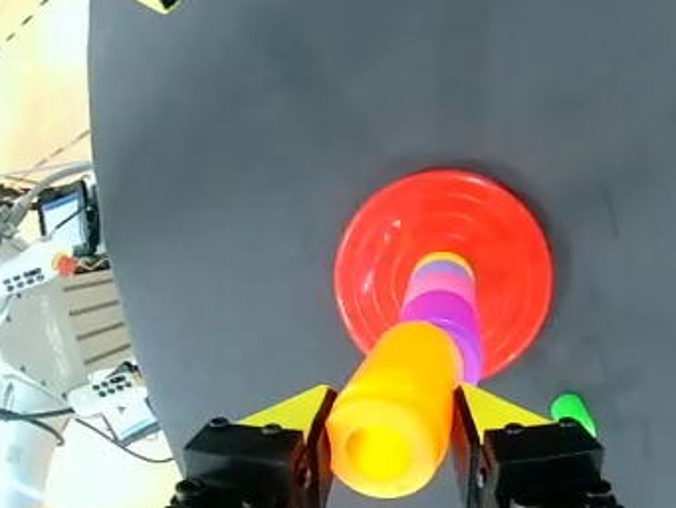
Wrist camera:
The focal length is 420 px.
[request] Given the spot at pixel column 581, row 389 and the spot at pixel column 82, row 290, return the one closer to the camera.
[reply] the spot at pixel column 581, row 389
[request] Given the spot at pixel column 90, row 290 and the spot at pixel column 76, row 131, return the one closer to the camera.
[reply] the spot at pixel column 90, row 290
[request] Can you tell how far the spot at pixel column 427, row 70 is from the camera?
[reply] ~31.5 centimetres
[request] depth from camera for the spot at pixel column 601, row 350
[reply] ~29.3 centimetres
[request] I want to know how far the spot at pixel column 343, row 60 is from the camera.
[reply] ~33.4 centimetres
[request] The spot at pixel column 82, row 290 and the spot at pixel column 90, row 290: distance?
[reply] ~1.8 centimetres
